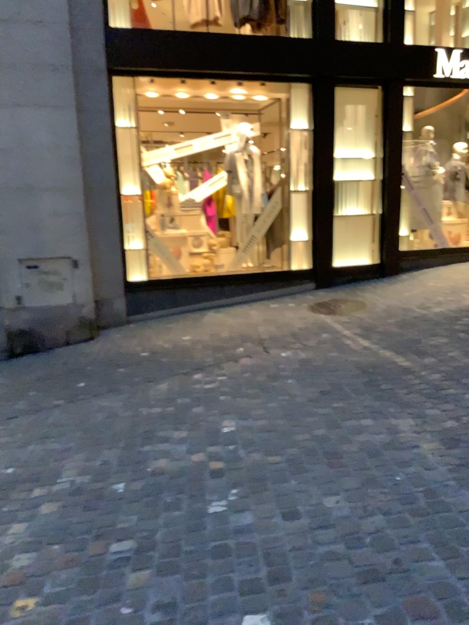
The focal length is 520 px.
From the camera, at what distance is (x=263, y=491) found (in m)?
2.43

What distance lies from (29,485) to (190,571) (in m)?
1.28

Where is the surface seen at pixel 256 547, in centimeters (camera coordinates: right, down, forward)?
(9, 93, 202)

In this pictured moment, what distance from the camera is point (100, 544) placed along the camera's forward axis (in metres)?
2.18

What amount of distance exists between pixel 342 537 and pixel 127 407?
218cm

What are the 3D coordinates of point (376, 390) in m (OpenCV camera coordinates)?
(0.96, 0.57, 3.51)

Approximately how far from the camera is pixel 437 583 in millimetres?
1715

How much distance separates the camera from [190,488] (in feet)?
8.31

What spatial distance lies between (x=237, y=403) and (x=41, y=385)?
1954 millimetres

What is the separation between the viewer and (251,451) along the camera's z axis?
9.34 ft

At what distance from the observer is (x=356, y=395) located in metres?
3.47

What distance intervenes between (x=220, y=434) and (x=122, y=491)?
2.37 feet

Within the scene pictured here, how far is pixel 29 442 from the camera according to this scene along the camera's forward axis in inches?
135

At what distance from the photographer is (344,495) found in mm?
2299

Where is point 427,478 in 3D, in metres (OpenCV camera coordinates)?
(0.87, 0.78, 2.35)

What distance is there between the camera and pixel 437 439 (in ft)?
8.89

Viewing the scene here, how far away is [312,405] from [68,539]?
5.63 feet
